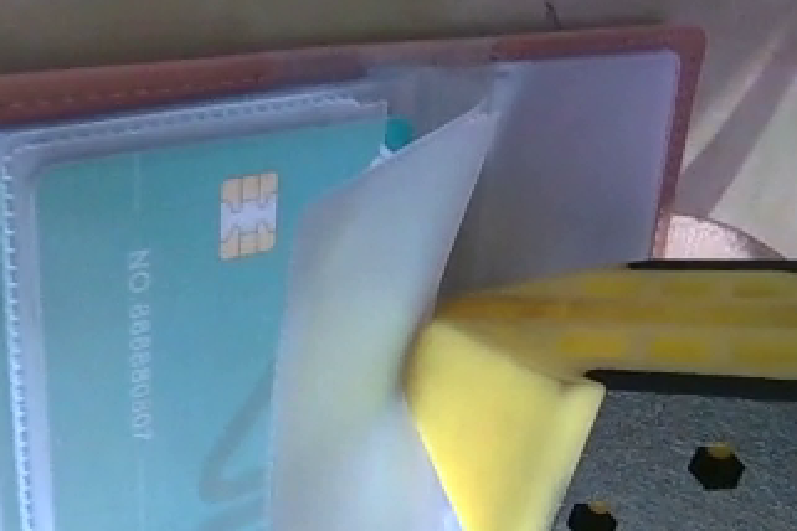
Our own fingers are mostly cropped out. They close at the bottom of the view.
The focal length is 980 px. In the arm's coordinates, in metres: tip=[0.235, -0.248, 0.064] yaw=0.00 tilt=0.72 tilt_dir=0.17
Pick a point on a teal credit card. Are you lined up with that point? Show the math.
Teal credit card: at (155, 254)
Where the gripper would land if lowered vertically: (160, 361)
Error right in the image ≈ 0.000 m
Error up in the image ≈ 0.015 m
Image right, in the arm's axes = (cos(yaw), sin(yaw)) = (cos(0.00), sin(0.00)) = (1.000, 0.000)
Image up, in the arm's axes = (-sin(yaw), cos(yaw)) = (0.000, 1.000)
Move = error right * image right + error up * image up = 0.000 * (1.000, 0.000) + 0.015 * (0.000, 1.000) = (0.000, 0.015) m
Goal = tip + move = (0.235, -0.248) + (0.000, 0.015) = (0.235, -0.233) m
Length of the move = sqrt(0.000^2 + 0.015^2) = 0.015 m
Lined up (within 0.02 m)? 0.015 < 0.02, so yes
